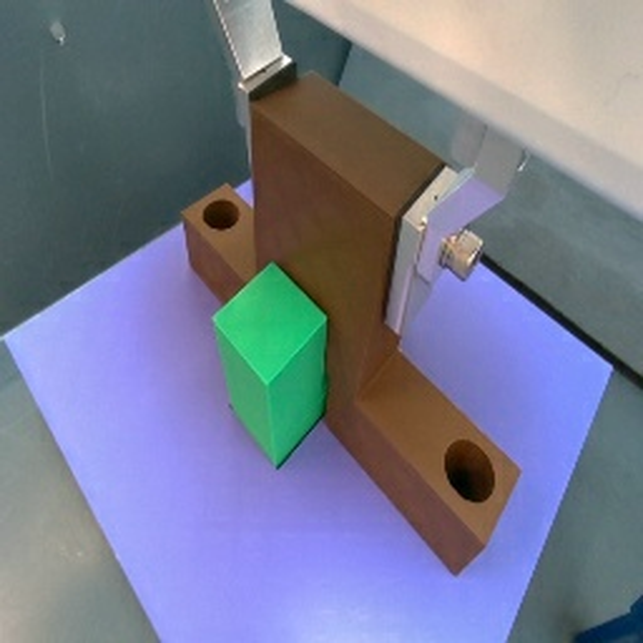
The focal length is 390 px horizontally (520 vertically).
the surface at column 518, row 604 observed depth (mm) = 152
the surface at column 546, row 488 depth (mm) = 178
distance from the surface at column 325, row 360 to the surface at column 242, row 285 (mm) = 53
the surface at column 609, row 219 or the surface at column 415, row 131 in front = surface at column 609, row 219
